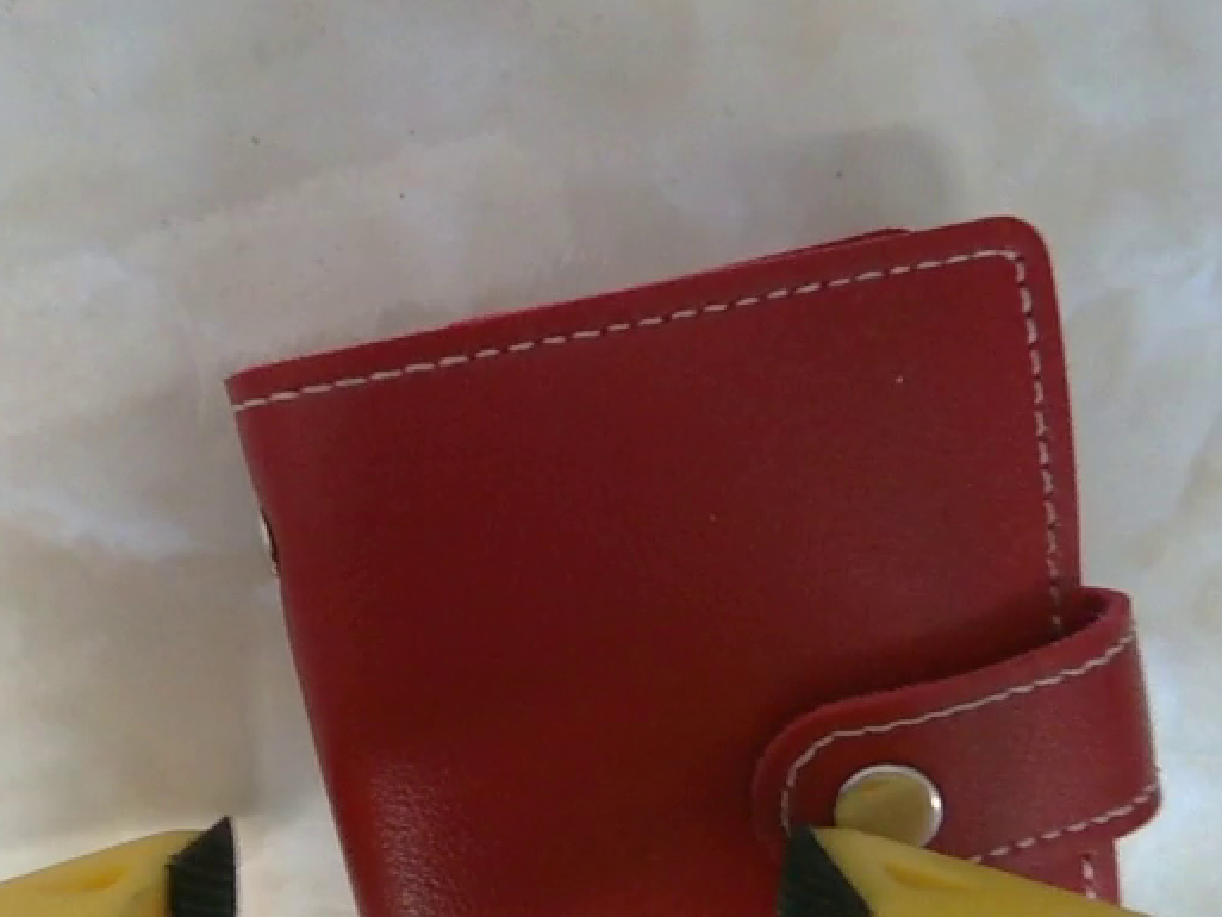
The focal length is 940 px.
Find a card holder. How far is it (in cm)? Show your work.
Position in the image: (665, 658)
Opposite edges: (325, 773), (1109, 591)
Size in pixels = √((1109 − 325)² + (773 − 591)²) = 805 px
Actual size ≈ 8.0 cm
Depth = focal length × actual size / size in pixels = 940 × 8.0 / 805 = 9.3 cm
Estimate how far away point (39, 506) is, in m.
0.099
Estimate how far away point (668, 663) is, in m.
0.090
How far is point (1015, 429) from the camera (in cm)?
9.0
